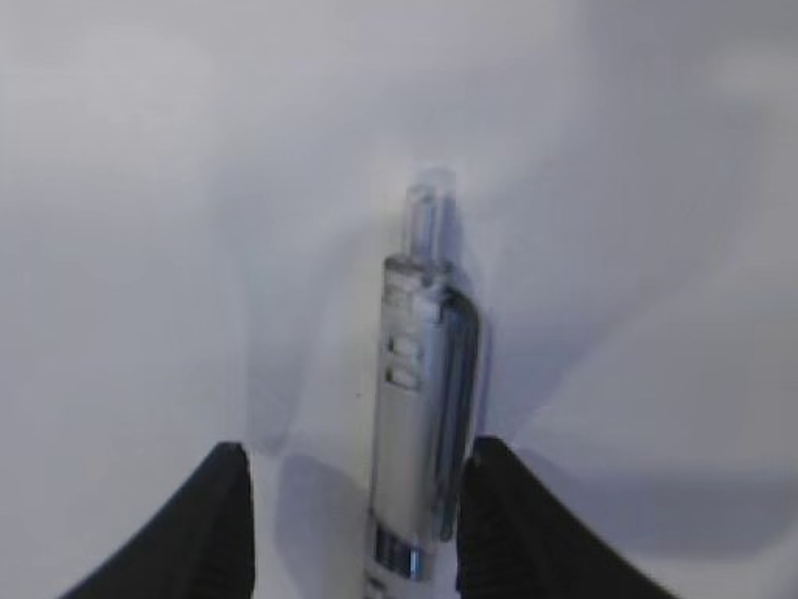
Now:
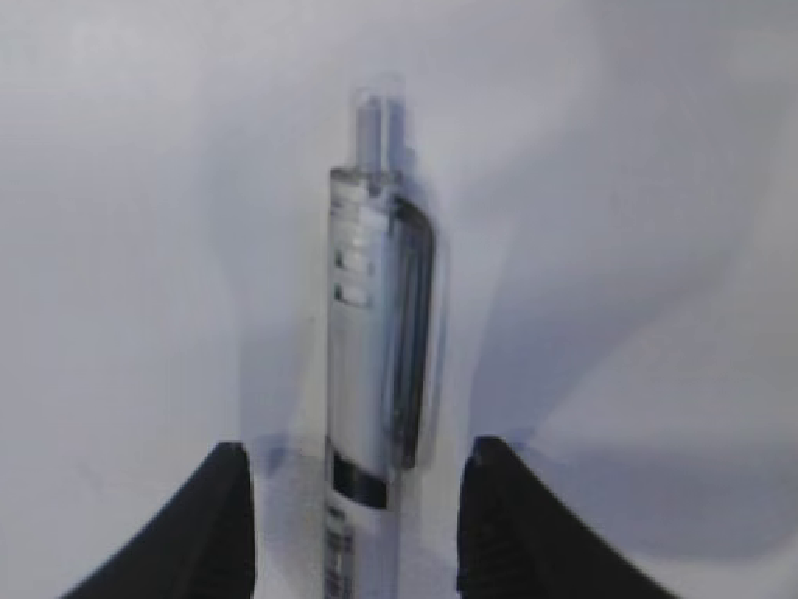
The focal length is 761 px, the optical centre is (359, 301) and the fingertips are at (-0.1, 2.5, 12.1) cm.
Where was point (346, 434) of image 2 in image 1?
[388, 507]
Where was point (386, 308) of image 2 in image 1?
[433, 391]
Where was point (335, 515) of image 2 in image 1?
[375, 586]
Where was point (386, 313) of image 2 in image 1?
[432, 395]
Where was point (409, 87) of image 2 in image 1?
[458, 180]
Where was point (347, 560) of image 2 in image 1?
out of view
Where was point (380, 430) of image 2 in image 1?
[421, 503]
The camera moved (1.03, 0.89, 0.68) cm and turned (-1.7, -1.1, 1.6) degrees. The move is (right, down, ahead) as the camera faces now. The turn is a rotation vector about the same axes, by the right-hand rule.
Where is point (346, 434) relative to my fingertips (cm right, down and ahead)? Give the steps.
Same point in image 1: (388, 507)
Lens distortion: small
With the camera's turn undone = (388, 507) rotated by (1.7, 1.1, -1.6) degrees = (408, 482)
Shift in x = 408 - 346 = 62 px
Pixels from centre = 408 - 359 = 49 px
Depth = (focal length * move right - pixels from centre * move ahead) / shift = (761 * 1.03 - 49 * 0.68) / 62 = (783.83 - 33.32) / 62 = 750.51 / 62 = 12.1 cm
Right of the camera = (x - centre x) * depth / focal length = (346 - 359) * 12.1 / 761 = -0.2 cm
Down from the camera = (y - centre y) * depth / focal length = (434 - 301) * 12.1 / 761 = 2.1 cm
From the fingertips = (right, down, depth) - fingertips = (-0.2, 2.1, 12.1) - (-0.1, 2.5, 12.1) = (-0.1, -0.4, 0.0) cm
Between the fingers? yes
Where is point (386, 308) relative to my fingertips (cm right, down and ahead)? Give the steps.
Same point in image 1: (433, 391)
Lens distortion: small
With the camera's turn undone = (433, 391) rotated by (1.7, 1.1, -1.6) degrees = (450, 366)
Shift in x = 450 - 386 = 64 px
Pixels from centre = 450 - 359 = 91 px
Depth = (focal length * move right - pixels from centre * move ahead) / shift = (761 * 1.03 - 91 * 0.68) / 64 = (783.83 - 61.88) / 64 = 721.95 / 64 = 11.3 cm
Right of the camera = (x - centre x) * depth / focal length = (386 - 359) * 11.3 / 761 = 0.4 cm
Down from the camera = (y - centre y) * depth / focal length = (308 - 301) * 11.3 / 761 = 0.1 cm
From the fingertips = (right, down, depth) - fingertips = (0.4, 0.1, 11.3) - (-0.1, 2.5, 12.1) = (0.5, -2.4, -0.8) cm
Between the fingers? no
